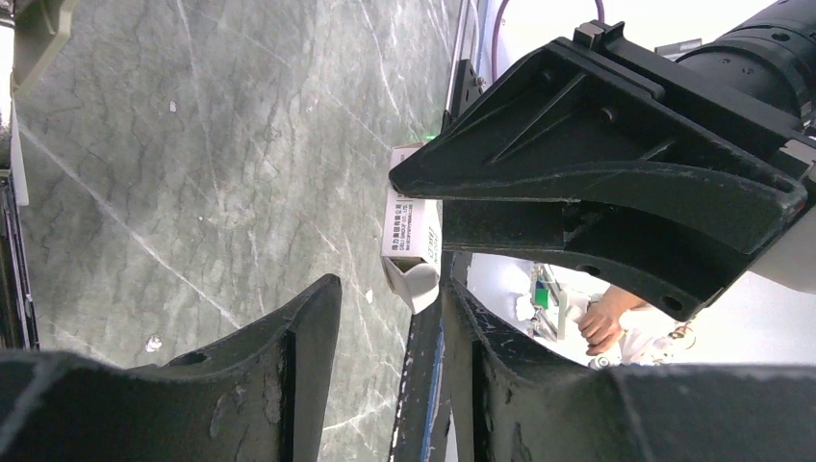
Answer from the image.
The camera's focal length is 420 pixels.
- the box size along longest axis: 4.2 cm
- the box_width: 2.3 cm
- the box depth from viewpoint: 15.3 cm
